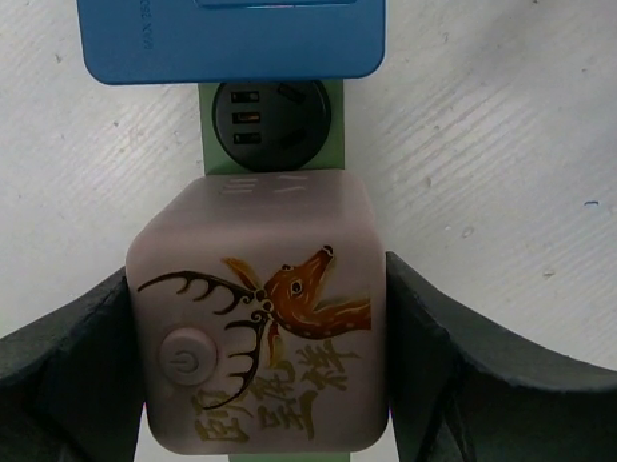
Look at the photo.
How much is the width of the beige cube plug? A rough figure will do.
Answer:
5 centimeters
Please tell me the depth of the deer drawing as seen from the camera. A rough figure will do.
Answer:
11 centimeters
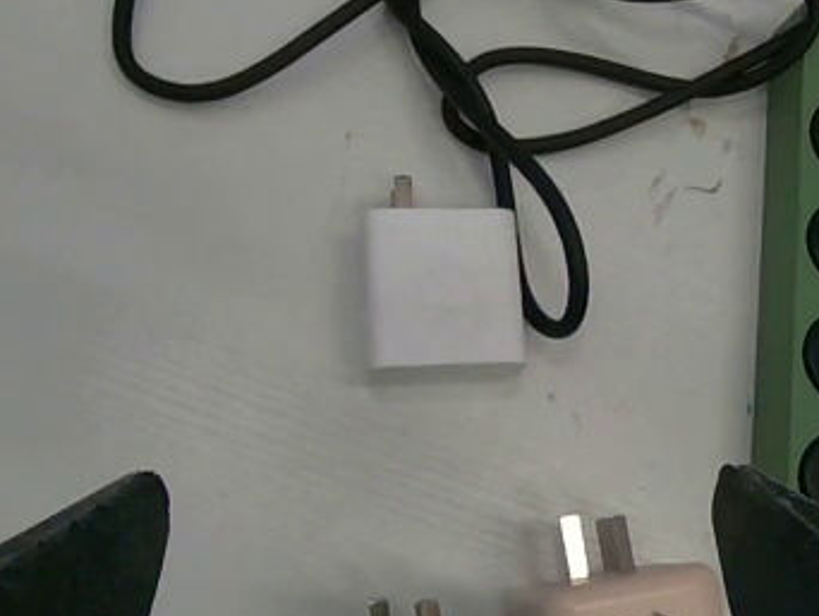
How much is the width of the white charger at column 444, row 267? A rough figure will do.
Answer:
5 centimeters
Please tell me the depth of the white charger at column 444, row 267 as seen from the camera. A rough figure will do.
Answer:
32 centimeters
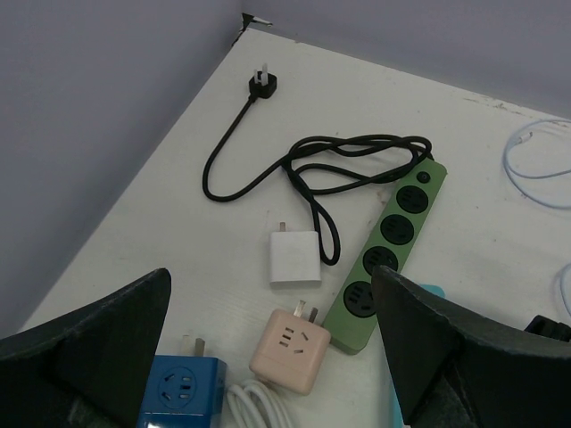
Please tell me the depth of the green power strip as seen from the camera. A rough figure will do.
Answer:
33 centimeters
